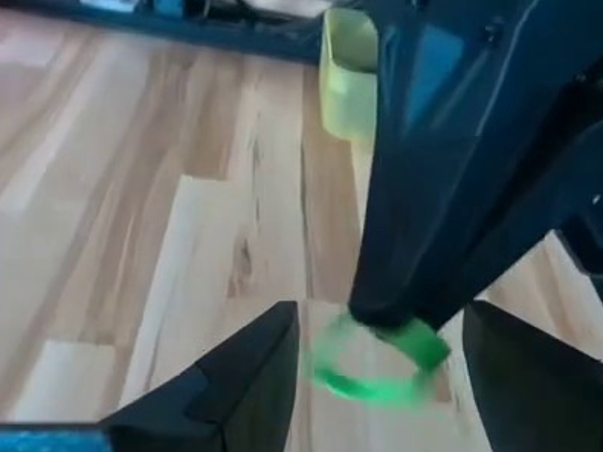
Determine whether the point at (217,370) is positioned at a distance of less than 50 mm from the camera. (yes/no)
No
Given 100 mm, is the point at (570,235) nearer the camera than that? (yes/no)
No
Estimate the distance between the camera and the point at (461,179).
85 mm
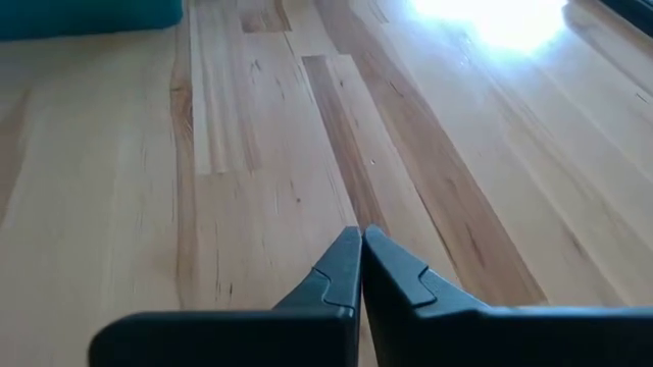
Determine whether the point at (565,79) is positioned at a distance of less than 520 mm from the camera. (yes/no)
Yes
Given 300 mm, is the point at (61,329) nearer the camera than that? (yes/no)
Yes
Estimate the distance between the camera and the point at (160,104).
229 mm
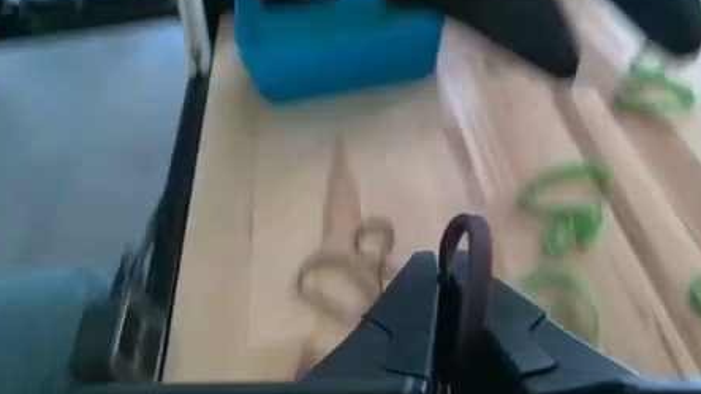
Determine whether the point at (247,350) is positioned at a distance of less than 210 mm from the camera. (yes/no)
No
Given 900 mm, is the point at (201,271) nearer the camera than that? (yes/no)
Yes
Estimate the distance between the camera and the point at (5,220).
1619 mm
